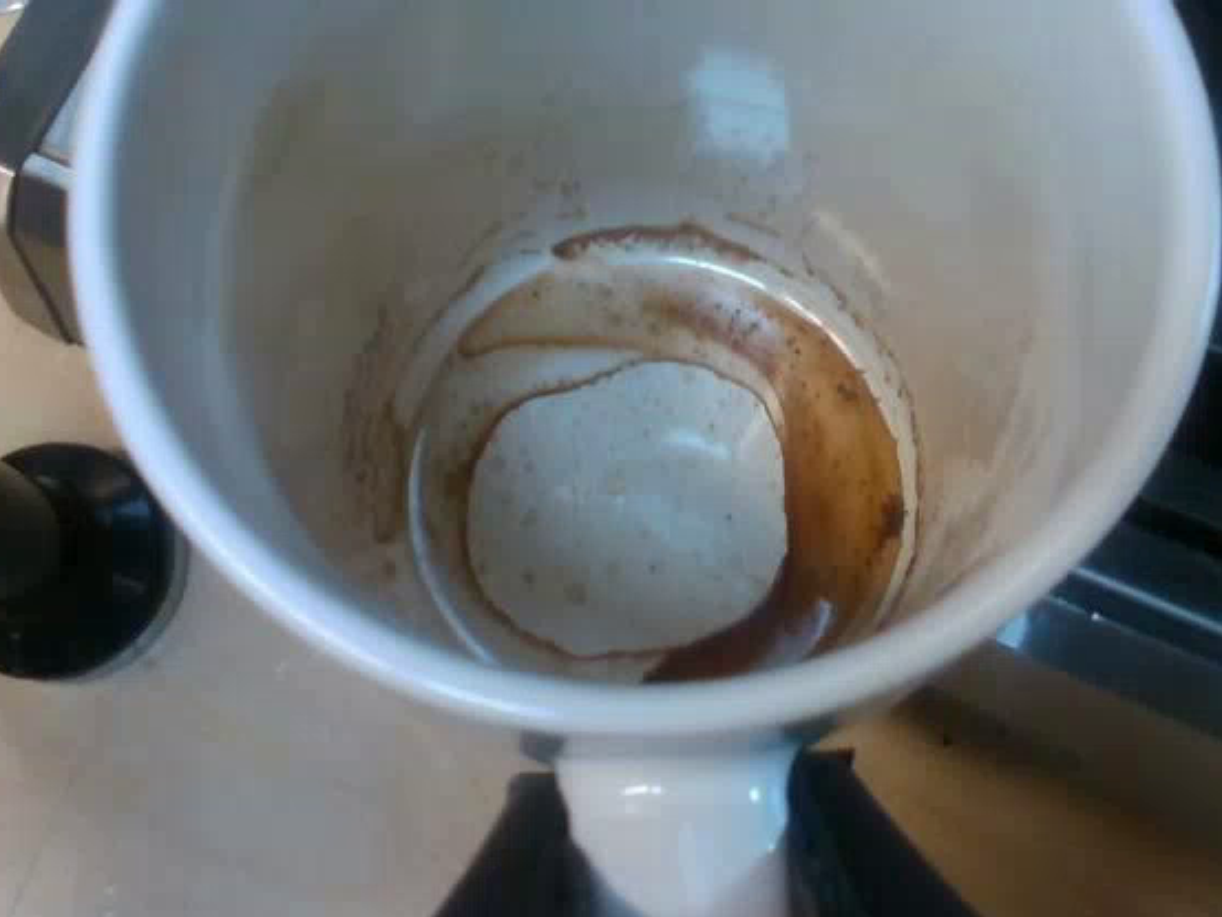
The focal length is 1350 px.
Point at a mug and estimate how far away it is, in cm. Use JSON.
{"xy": [622, 509], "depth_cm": 16.0}
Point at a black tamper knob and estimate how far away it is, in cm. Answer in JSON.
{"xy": [47, 564], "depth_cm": 26.3}
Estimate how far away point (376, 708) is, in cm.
27.9
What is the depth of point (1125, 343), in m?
0.099
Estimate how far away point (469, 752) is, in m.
0.275
